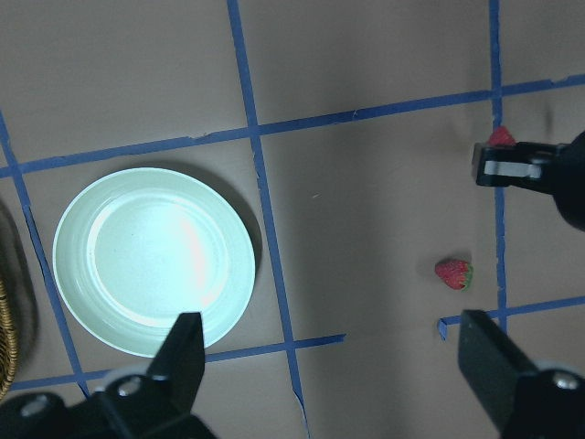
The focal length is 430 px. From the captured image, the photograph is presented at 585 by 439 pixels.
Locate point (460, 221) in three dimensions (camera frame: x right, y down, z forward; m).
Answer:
(0.166, 0.004, 0.442)

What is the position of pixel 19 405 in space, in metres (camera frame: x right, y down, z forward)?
(-0.060, 0.040, 0.092)

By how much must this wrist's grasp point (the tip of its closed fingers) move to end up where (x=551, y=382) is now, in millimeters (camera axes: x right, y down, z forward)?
(47, 0, -60)

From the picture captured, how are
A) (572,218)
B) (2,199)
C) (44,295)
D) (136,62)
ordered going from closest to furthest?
(572,218) < (136,62) < (2,199) < (44,295)

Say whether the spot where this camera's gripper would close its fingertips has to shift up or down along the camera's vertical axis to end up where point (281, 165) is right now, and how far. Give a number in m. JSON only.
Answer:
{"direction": "up", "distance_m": 0.090}

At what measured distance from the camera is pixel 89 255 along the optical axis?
16.83 inches

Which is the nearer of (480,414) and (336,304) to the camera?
(336,304)

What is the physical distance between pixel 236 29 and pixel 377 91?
14.2 centimetres

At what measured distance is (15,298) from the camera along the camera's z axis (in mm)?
445

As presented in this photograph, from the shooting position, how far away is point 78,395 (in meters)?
0.48

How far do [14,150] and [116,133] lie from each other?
0.328 ft

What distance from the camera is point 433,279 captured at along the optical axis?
1.503 ft

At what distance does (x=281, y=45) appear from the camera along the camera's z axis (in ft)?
1.29

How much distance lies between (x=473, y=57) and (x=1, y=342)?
541 mm

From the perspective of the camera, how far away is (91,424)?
95 millimetres

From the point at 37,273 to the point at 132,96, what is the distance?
21.0 centimetres

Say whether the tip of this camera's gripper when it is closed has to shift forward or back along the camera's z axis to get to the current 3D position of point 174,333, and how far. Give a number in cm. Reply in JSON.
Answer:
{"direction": "back", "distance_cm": 3.2}

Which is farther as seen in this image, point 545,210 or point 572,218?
point 545,210

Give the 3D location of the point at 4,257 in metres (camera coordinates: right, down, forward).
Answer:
(-0.301, 0.040, 0.433)

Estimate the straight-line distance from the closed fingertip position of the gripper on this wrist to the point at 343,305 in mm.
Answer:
309

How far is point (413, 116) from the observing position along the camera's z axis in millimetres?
413

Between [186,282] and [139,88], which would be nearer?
[139,88]

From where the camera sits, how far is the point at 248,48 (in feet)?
1.28

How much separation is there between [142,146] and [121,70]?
0.07m

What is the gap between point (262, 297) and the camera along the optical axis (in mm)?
455

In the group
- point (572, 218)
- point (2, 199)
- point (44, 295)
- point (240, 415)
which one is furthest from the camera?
point (240, 415)

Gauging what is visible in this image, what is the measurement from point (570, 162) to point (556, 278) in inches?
10.13
